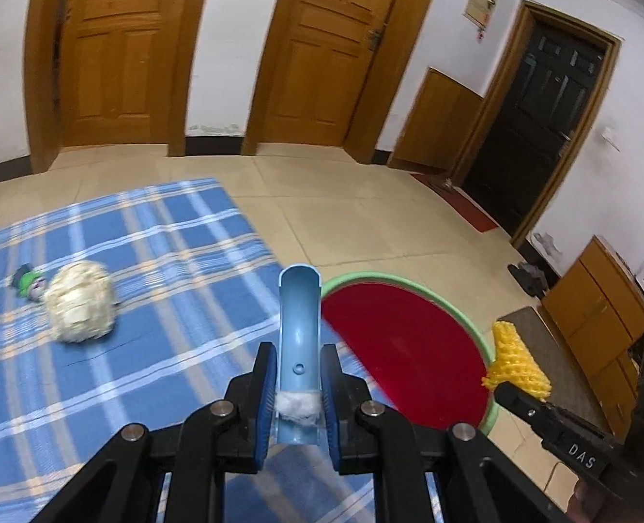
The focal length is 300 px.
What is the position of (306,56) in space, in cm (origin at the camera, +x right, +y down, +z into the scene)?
(-7.4, -133.3, 160.1)

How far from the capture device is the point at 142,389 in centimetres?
16.3

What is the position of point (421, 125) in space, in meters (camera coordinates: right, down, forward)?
(0.790, -1.069, 2.069)

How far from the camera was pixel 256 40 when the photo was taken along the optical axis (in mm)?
1225

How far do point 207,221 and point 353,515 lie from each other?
0.311 metres

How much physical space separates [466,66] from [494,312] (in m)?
1.876

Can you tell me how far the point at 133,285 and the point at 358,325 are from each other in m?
0.294

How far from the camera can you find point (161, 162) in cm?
142.1

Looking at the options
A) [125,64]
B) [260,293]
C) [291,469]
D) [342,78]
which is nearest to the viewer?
[291,469]

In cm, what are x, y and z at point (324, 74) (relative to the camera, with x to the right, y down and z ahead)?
(3.6, -128.6, 175.3)

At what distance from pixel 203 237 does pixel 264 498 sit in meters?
0.247

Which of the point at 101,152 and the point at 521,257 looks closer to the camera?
the point at 101,152

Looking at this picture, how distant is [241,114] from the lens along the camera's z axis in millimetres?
1516

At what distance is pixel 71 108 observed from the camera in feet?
3.792

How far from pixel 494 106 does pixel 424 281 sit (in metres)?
1.957

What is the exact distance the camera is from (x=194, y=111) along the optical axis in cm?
137.2

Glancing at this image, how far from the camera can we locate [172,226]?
290 mm

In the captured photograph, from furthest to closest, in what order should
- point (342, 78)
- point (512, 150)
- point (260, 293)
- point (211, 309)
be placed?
point (512, 150)
point (342, 78)
point (260, 293)
point (211, 309)

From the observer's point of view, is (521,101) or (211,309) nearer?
(211,309)

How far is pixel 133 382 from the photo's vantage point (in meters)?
0.164

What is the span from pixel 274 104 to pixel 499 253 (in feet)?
6.034

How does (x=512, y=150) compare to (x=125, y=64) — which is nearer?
(x=125, y=64)

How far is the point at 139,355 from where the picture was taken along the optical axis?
180mm
